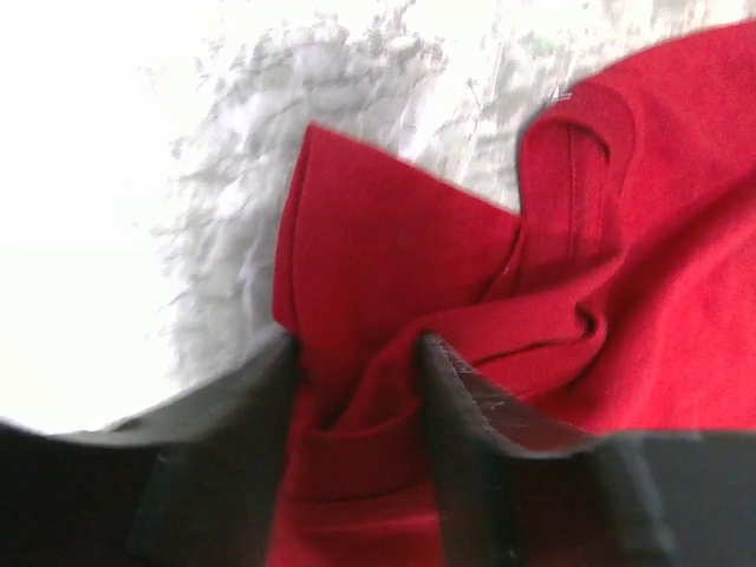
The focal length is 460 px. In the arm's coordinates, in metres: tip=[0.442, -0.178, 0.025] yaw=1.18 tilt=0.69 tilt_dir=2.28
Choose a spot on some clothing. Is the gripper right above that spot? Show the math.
Clothing: pixel (603, 304)
Going straight down, the gripper lands at: (355, 338)
Error right in the picture ≈ 0.097 m
Error up in the picture ≈ 0.004 m
Picture right, in the arm's axes = (cos(yaw), sin(yaw)) = (cos(1.18), sin(1.18)) = (0.381, 0.925)
Picture up, in the arm's axes = (-sin(yaw), cos(yaw)) = (-0.925, 0.381)
Move = error right * picture right + error up * picture up = 0.097 * (0.381, 0.925) + 0.004 * (-0.925, 0.381) = (0.033, 0.091) m
Target = tip + move = (0.442, -0.178) + (0.033, 0.091) = (0.475, -0.087) m
Length of the move = sqrt(0.033^2 + 0.091^2) = 0.097 m
Lined up (within 0.02 m)? 0.097 >= 0.02, so no
